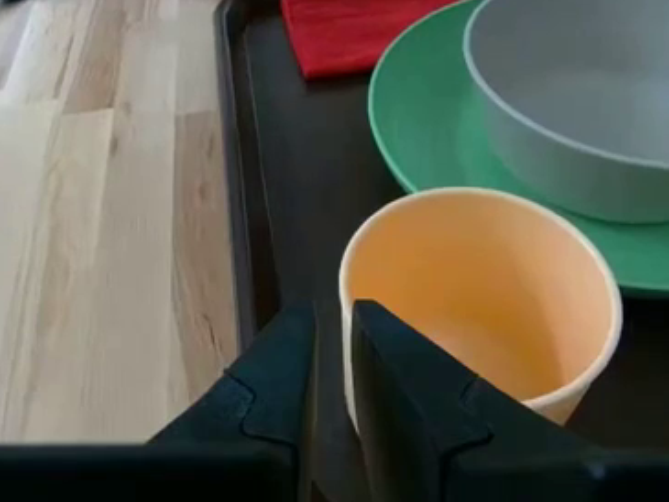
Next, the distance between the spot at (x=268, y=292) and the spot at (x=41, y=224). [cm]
~15.3 cm

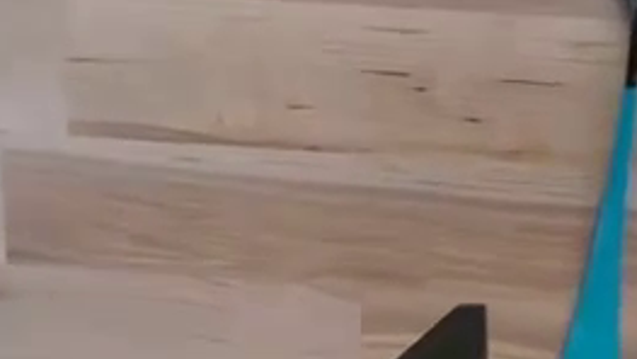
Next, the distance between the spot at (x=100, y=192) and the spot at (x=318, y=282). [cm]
~7.7 cm

